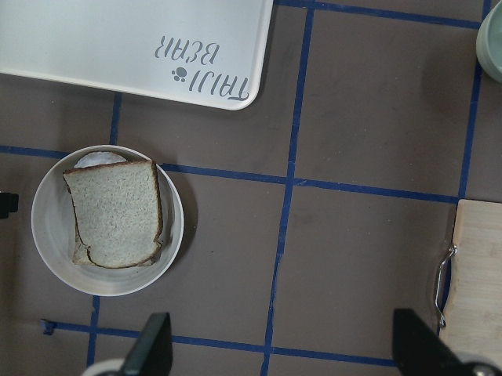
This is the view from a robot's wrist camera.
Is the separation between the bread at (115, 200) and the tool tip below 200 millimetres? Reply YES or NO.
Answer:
NO
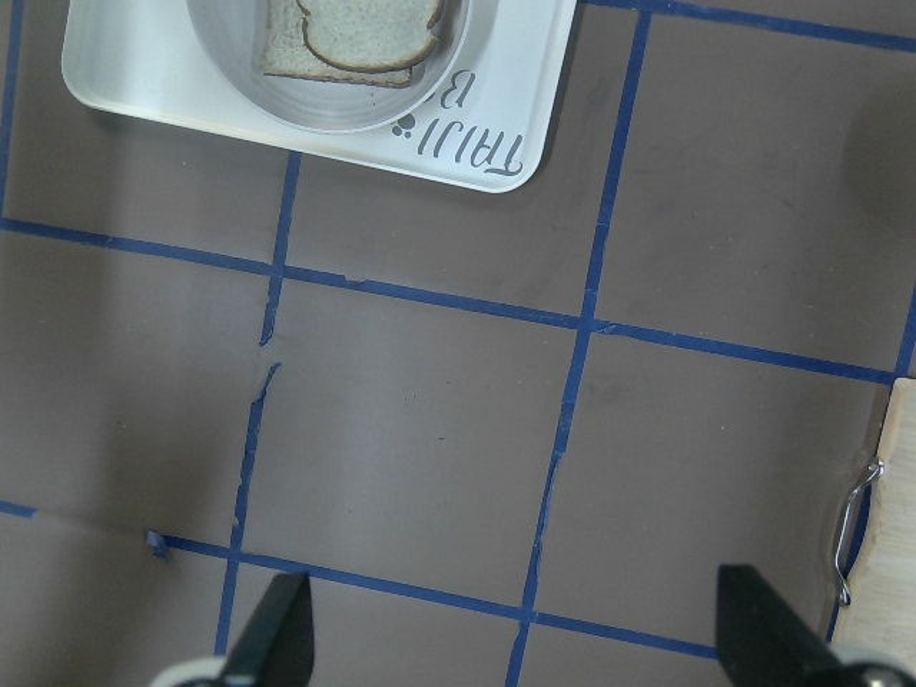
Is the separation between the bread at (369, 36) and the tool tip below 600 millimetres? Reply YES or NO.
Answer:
YES
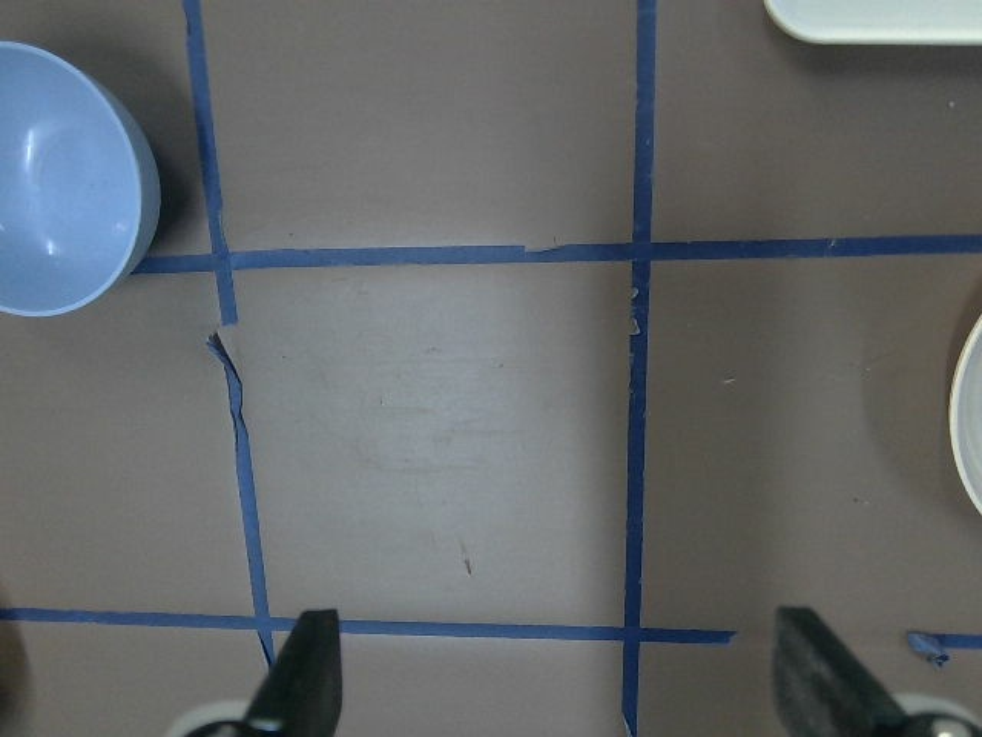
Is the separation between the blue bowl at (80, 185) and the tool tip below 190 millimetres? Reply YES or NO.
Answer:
NO
